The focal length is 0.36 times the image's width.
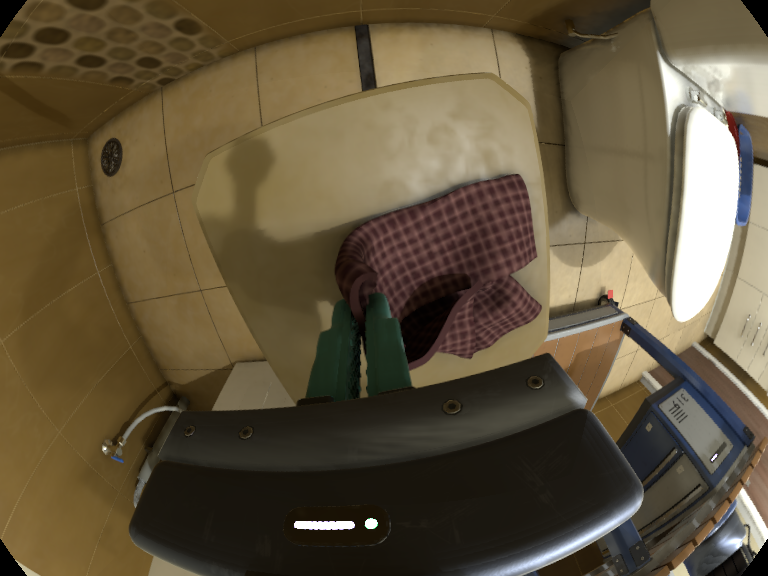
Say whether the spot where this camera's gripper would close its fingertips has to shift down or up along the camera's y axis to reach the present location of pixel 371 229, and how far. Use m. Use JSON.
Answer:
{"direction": "up", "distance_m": 0.051}

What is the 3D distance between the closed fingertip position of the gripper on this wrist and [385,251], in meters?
0.053

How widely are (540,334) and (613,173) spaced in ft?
1.701

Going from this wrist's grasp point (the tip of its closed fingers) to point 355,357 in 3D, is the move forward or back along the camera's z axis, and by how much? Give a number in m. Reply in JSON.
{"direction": "back", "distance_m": 0.039}

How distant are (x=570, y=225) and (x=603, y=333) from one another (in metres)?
0.376

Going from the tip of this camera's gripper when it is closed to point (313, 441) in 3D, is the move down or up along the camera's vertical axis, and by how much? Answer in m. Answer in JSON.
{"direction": "down", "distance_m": 0.021}

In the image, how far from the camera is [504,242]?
0.581 feet

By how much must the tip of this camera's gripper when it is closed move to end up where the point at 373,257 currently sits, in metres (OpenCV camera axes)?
(0.005, -0.033, 0.027)

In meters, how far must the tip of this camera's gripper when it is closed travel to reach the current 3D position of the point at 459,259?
0.084

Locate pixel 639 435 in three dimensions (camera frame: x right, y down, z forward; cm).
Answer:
(65.6, 37.9, 41.7)

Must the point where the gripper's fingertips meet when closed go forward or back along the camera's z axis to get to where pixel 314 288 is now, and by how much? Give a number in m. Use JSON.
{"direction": "forward", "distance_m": 0.059}

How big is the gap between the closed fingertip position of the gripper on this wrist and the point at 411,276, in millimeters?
62

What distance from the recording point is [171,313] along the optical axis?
0.753 meters

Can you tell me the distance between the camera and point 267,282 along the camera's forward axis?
0.675 feet

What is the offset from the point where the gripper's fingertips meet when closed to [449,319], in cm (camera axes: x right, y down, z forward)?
(5.2, 0.6, 1.4)

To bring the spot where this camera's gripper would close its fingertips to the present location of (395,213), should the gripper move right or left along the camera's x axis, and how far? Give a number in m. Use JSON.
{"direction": "right", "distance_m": 0.019}

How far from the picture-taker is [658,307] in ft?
2.987

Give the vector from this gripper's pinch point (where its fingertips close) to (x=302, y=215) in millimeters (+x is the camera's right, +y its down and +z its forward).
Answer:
(-47, -65, 35)

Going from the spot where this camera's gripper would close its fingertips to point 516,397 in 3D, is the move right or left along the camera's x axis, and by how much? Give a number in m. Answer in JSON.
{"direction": "right", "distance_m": 0.041}

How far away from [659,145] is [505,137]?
42.7cm
